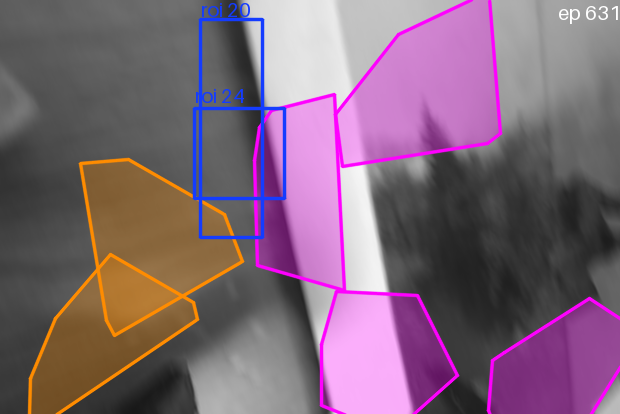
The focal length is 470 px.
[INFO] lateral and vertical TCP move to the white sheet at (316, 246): 0.2 centimetres right; 1.9 centimetres up
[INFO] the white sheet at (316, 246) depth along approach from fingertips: 2.9 centimetres
